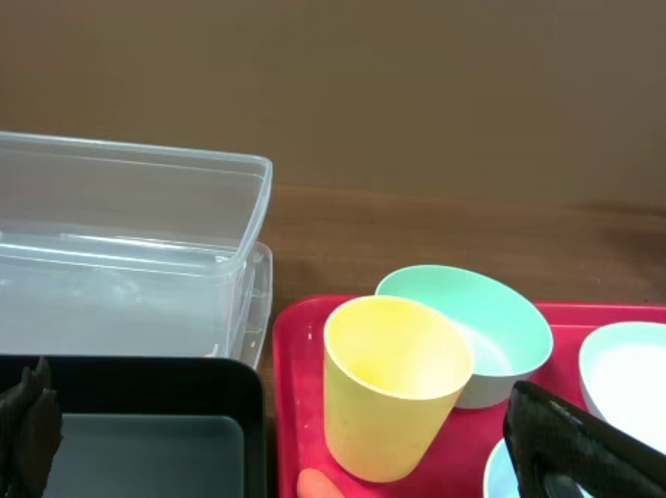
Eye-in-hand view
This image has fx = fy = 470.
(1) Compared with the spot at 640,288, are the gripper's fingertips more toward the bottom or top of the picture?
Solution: bottom
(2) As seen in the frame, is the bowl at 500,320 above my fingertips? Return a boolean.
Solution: true
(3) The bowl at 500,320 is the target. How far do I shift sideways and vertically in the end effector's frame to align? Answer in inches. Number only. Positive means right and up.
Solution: (6.8, -5.7)
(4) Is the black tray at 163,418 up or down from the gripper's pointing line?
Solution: down
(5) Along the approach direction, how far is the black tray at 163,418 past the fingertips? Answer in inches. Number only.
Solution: 5.5
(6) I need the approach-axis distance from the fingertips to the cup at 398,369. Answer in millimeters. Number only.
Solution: 150
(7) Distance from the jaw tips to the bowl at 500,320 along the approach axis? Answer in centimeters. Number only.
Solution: 23.3
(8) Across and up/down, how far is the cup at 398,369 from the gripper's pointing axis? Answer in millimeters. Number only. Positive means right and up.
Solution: (71, -122)
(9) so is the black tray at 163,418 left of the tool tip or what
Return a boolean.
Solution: true
